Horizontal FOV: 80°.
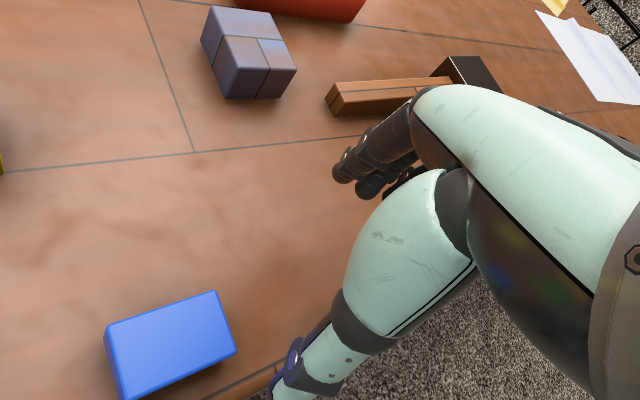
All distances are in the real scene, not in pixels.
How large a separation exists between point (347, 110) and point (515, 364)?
140.2cm

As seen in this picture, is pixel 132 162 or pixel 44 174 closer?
pixel 44 174

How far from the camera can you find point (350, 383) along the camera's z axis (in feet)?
3.385

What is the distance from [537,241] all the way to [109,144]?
0.231 metres

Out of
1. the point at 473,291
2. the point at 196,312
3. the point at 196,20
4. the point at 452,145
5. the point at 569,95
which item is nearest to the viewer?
the point at 452,145

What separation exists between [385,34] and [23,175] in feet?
1.258

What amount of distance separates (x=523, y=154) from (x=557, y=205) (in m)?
0.015

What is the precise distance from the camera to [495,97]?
100mm

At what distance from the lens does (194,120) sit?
0.262m

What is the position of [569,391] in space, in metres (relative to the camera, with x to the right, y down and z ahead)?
(0.935, 0.718, 1.441)

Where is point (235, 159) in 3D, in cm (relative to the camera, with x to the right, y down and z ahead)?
(-5.8, -2.8, 26.4)

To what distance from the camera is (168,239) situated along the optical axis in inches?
8.55

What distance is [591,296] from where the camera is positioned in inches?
2.15

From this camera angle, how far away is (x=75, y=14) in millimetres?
254

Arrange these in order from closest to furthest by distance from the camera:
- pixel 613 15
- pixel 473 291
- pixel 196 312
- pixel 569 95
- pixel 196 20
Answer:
pixel 196 312
pixel 196 20
pixel 569 95
pixel 473 291
pixel 613 15

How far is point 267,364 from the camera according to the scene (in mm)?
212

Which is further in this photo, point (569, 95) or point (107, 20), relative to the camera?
point (569, 95)

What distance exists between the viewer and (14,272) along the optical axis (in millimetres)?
176

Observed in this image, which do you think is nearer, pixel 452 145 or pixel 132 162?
pixel 452 145

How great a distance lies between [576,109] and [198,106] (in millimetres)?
652

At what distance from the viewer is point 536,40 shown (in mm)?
718

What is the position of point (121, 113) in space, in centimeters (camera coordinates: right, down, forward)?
(-12.3, -5.4, 23.8)
